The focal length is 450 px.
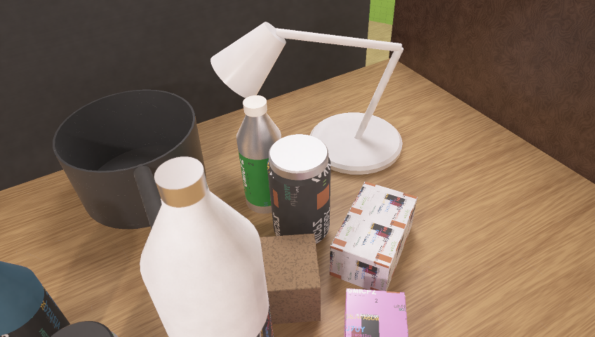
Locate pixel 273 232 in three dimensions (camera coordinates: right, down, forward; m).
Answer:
(-0.035, 0.092, 0.644)

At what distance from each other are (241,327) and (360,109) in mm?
601

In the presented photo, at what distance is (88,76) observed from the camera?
813 mm

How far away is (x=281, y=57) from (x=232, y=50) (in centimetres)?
39.8

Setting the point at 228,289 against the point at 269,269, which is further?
the point at 269,269

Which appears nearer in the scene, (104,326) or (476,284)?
(104,326)

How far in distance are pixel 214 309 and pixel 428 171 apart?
0.509 metres

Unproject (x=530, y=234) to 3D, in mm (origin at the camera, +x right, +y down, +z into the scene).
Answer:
(324, 91, 627)

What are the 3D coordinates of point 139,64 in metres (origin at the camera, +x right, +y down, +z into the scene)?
(-0.299, -0.195, 0.849)

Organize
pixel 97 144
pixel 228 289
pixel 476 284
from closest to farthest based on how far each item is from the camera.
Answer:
pixel 228 289 → pixel 476 284 → pixel 97 144

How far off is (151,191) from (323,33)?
64.2 cm

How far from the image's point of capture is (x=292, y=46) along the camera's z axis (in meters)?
1.003

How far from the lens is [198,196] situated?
0.917 feet

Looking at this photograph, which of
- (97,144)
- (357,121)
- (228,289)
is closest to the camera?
(228,289)

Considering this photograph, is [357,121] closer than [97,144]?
No

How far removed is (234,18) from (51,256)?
54.3 centimetres

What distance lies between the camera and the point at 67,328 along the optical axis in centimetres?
40.6

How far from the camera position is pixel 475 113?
84.5 centimetres

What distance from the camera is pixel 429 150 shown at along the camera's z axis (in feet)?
2.521

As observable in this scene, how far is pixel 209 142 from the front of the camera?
0.806 m

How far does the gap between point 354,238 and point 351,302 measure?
94mm

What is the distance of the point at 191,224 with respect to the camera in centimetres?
28.5

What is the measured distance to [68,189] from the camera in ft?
2.382
